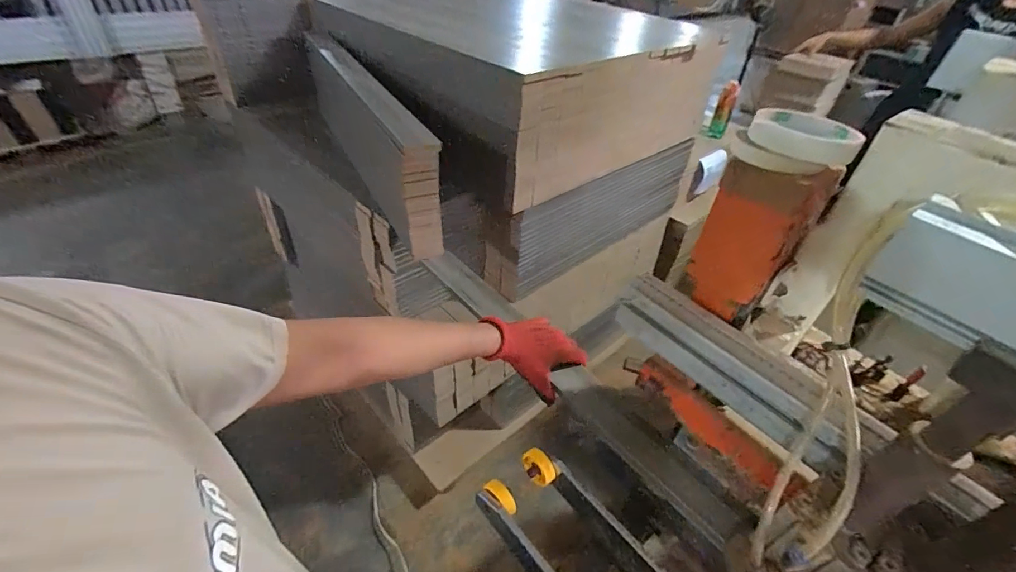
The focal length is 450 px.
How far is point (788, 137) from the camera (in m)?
0.414
